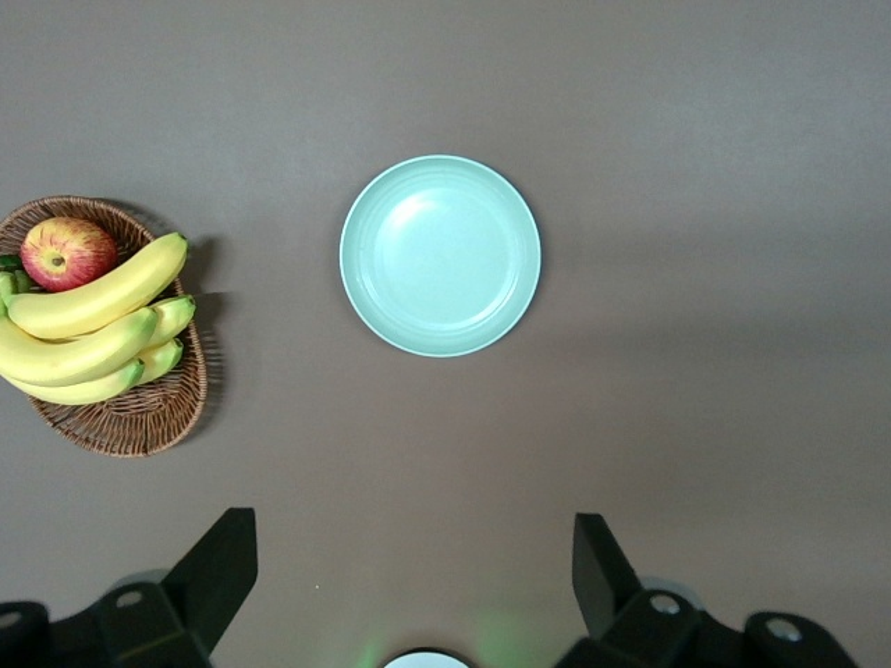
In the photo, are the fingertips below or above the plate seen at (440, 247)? Below.
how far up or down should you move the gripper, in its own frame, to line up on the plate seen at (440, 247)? Up: 12.2cm.
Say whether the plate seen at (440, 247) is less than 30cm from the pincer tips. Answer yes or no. No.
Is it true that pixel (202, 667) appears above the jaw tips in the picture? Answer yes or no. No.
